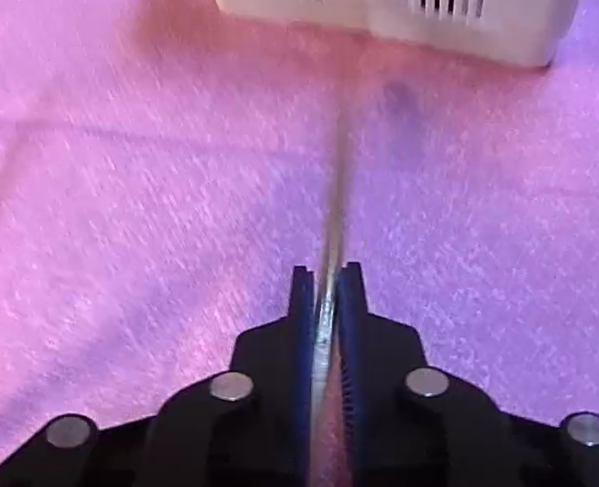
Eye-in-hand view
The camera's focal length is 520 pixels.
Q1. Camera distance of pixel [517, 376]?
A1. Pixel [517, 376] sits about 12.7 centimetres away.

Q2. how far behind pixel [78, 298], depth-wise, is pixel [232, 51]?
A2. Close to 2.7 centimetres.

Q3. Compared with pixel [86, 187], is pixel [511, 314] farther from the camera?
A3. no

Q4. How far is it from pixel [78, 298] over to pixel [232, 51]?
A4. My estimate is 10.4 centimetres.

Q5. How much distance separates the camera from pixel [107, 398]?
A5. The camera is 14.2 centimetres from pixel [107, 398].

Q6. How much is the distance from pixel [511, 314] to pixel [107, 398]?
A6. ~11.6 centimetres

